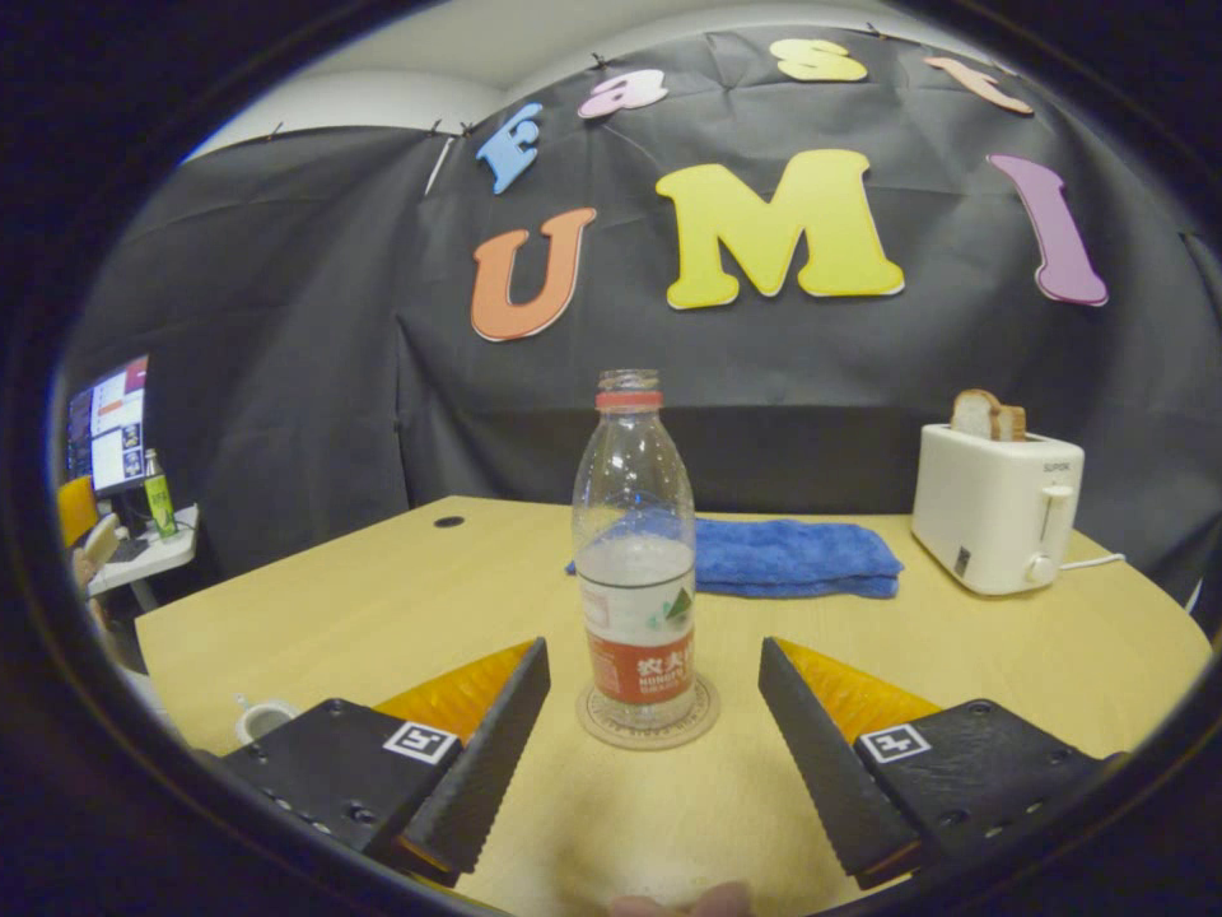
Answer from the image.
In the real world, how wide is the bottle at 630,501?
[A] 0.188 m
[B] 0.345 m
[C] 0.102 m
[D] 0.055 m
D
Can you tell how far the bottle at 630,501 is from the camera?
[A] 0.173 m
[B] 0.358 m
A
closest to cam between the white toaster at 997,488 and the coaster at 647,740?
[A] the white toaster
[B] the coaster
B
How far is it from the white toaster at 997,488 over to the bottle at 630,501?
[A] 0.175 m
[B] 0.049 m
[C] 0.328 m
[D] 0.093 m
C
